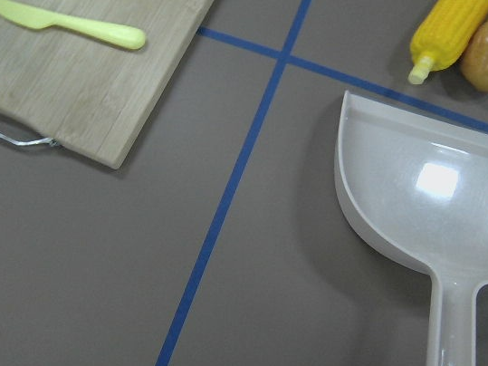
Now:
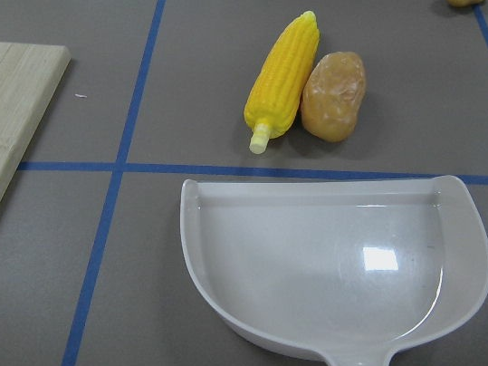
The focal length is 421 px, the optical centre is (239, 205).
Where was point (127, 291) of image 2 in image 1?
[273, 169]
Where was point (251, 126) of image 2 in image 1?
[413, 54]
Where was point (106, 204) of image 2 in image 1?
[267, 89]
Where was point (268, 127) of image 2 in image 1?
[432, 62]
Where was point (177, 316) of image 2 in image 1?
[309, 202]
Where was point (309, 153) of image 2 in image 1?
[455, 95]
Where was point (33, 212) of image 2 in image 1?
[206, 78]
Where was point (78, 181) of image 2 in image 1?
[247, 60]
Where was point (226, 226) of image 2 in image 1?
[365, 140]
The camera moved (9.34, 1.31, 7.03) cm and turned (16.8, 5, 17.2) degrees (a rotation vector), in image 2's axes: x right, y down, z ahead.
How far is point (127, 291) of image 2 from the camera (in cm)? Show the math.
Same point in image 1: (273, 169)
Lens distortion: small
Without the rotation = (273, 169) rotated by (-16.8, -5, -17.2) degrees = (243, 289)
Shift in x = 243 − 127 = 116 px
Pixels from centre = 243 − 239 = 4 px
Depth = (focal length × move right − pixels from centre × move ahead) ÷ shift = (421 × 9.34 − 4 × 7.03) ÷ 116 = (3932.14 − 28.12) ÷ 116 = 3904.02 ÷ 116 = 33.7 cm
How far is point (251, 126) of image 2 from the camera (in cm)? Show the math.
Same point in image 1: (413, 54)
Lens distortion: small
Without the rotation = (413, 54) rotated by (-16.8, -5, -17.2) degrees = (332, 150)
Shift in x = 332 − 251 = 81 px
Pixels from centre = 332 − 239 = 93 px
Depth = (focal length × move right − pixels from centre × move ahead) ÷ shift = (421 × 9.34 − 93 × 7.03) ÷ 81 = (3932.14 − 653.79) ÷ 81 = 3278.35 ÷ 81 = 40.5 cm
